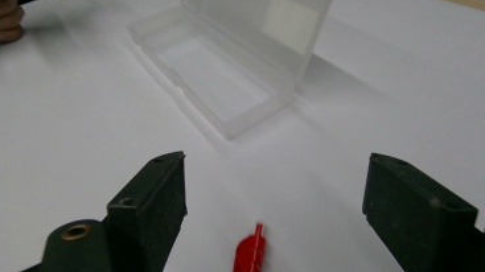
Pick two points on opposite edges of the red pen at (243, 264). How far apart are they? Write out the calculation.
Actual span ~ 1.5 cm
Opposite edges: (234, 263), (261, 268)
Span in the image = sqrt((261 - 234)**2 + (268 - 263)**2) = 27 px
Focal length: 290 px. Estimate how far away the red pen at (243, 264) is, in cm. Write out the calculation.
Distance from the camera = focal length * actual span / span in the image = 290 * 1.5 / 27 = 16.1 cm
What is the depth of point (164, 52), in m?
0.320
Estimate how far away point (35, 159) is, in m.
0.235
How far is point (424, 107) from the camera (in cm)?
23.0
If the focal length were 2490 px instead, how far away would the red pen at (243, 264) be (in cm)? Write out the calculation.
Distance from the camera = focal length * actual span / span in the image = 2490 * 1.5 / 27 = 138.3 cm
